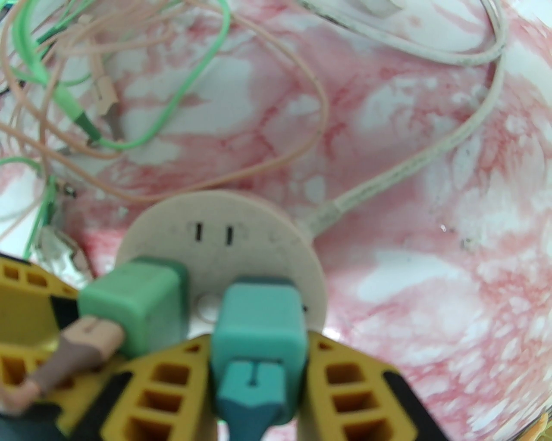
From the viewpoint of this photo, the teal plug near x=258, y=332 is 6.8 centimeters away.
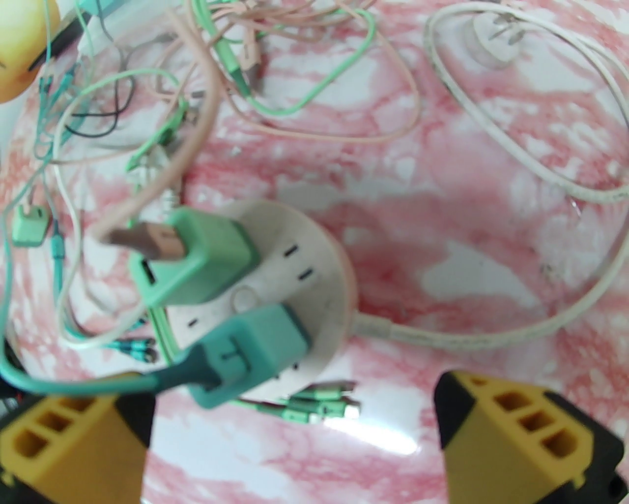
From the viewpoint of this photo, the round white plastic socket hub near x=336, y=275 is 14.2 centimeters away.
